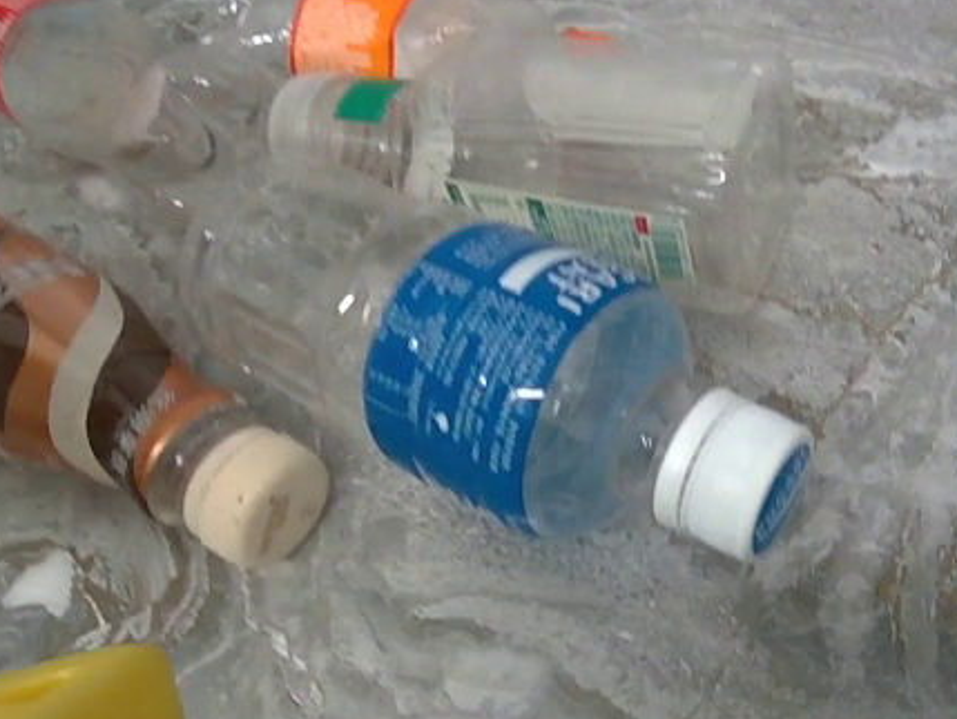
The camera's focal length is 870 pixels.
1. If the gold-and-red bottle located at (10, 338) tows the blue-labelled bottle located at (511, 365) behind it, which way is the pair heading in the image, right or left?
left
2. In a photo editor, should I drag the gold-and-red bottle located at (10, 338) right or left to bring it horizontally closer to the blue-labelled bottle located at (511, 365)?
right
